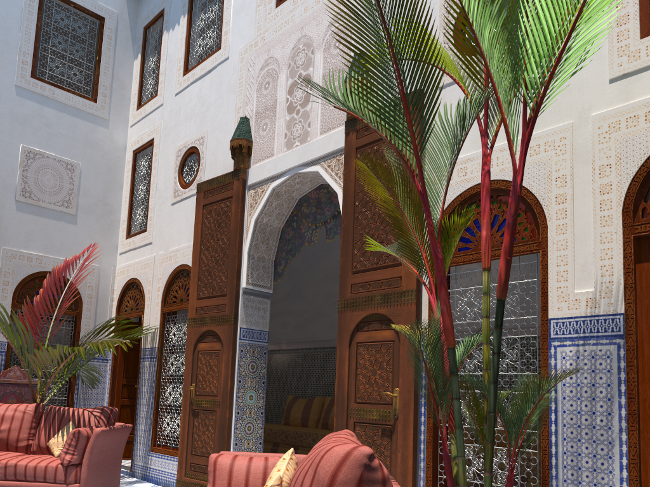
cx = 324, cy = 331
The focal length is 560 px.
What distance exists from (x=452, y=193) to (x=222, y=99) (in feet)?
8.78

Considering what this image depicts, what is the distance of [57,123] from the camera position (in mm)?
5538

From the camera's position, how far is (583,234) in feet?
7.92

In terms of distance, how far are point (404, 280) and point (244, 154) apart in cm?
196

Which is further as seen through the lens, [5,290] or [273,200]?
[5,290]

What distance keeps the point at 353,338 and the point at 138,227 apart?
3.61 m

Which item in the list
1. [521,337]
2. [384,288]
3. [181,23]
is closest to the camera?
[384,288]

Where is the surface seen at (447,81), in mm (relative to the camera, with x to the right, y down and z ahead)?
(665, -1361, 3027)

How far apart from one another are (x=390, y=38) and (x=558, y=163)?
1160 mm

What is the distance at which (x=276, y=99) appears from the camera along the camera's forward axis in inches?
163

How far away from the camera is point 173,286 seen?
4991mm

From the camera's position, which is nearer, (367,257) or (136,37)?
(367,257)

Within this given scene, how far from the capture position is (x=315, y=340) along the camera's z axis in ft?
22.8

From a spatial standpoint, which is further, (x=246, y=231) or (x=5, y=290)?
(x=5, y=290)

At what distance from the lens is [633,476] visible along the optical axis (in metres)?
2.17

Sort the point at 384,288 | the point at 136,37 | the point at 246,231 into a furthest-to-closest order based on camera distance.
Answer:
the point at 136,37
the point at 246,231
the point at 384,288

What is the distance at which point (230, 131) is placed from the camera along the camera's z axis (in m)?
4.56

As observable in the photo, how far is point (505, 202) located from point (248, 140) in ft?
7.55

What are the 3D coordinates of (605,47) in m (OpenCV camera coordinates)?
(1.23, -1.24, 2.44)

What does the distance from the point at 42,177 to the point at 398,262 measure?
161 inches

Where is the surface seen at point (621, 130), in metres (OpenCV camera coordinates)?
(1.25, -0.85, 2.34)

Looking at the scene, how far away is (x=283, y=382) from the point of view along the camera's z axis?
7.29 m

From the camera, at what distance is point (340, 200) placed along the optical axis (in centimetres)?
352
